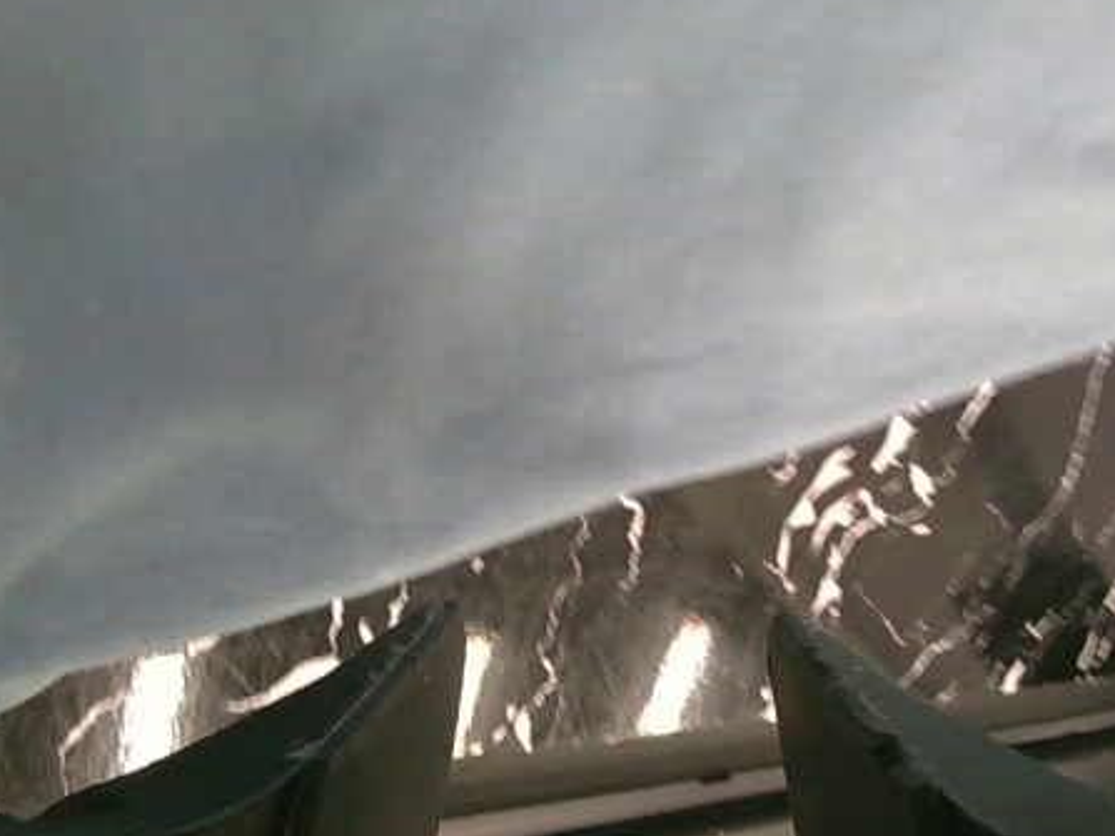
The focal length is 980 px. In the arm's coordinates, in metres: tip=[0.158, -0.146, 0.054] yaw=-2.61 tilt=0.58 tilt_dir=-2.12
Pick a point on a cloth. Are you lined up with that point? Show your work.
Cloth: at (293, 248)
Going straight down, the gripper lands at: (495, 486)
Offset right in the image ≈ -0.028 m
Offset up in the image ≈ 0.050 m
Image right, in the arm's axes = (cos(yaw), sin(yaw)) = (cos(-2.61), sin(-2.61)) = (-0.862, -0.507)
Image up, in the arm's axes = (-sin(yaw), cos(yaw)) = (0.507, -0.862)
Move = offset right × image right + offset up × image up = -0.028 × (-0.862, -0.507) + 0.050 × (0.507, -0.862) = (0.049, -0.029) m
Target = tip + move = (0.158, -0.146) + (0.049, -0.029) = (0.207, -0.175) m
Distance to move = √(0.049² + (-0.029)²) = 0.057 m
Lined up (within 0.02 m)? 0.057 ≥ 0.02, so no
